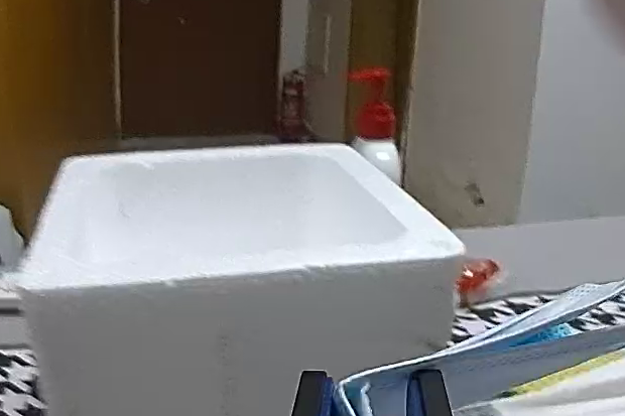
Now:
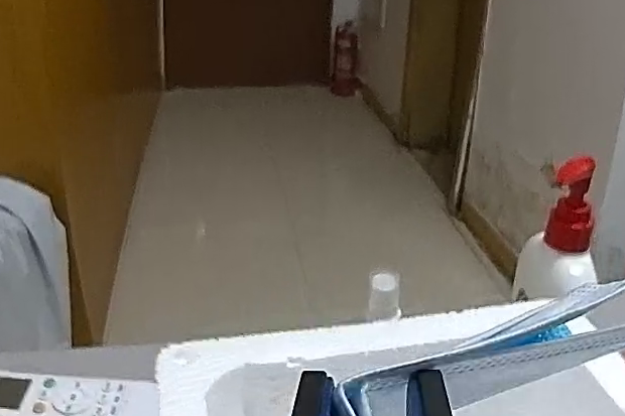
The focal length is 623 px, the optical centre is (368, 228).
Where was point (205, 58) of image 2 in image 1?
[158, 108]
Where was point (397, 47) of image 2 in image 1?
[339, 91]
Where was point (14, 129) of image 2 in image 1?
out of view
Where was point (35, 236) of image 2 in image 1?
out of view
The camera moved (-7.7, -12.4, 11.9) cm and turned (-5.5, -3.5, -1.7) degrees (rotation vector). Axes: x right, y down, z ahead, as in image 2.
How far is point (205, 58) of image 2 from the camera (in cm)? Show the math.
Match in image 1: (158, 108)
Lens distortion: too large to triangulate
Depth by eye ~ 359.9 cm
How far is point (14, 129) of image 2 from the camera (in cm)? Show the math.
Match in image 1: out of view, so can't triangulate
Depth by eye ~ 115.1 cm
